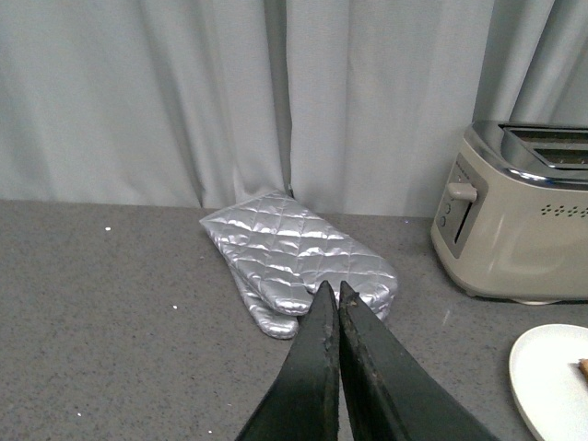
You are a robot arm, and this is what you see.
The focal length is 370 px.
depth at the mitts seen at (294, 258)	48.8 cm
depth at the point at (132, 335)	41.0 cm
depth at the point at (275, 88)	52.3 cm
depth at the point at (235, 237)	51.2 cm
